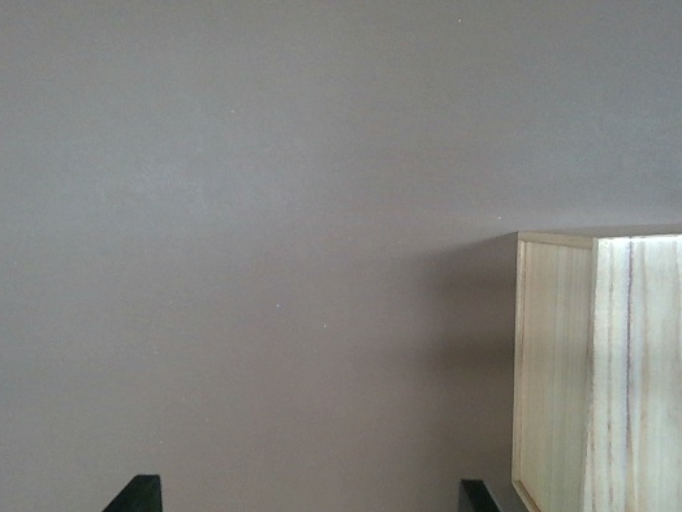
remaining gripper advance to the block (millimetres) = 293
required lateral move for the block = right
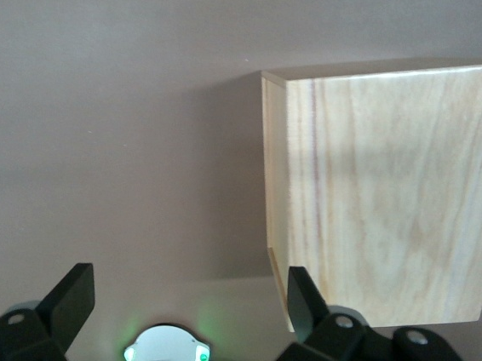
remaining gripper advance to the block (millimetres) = 214
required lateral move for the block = right
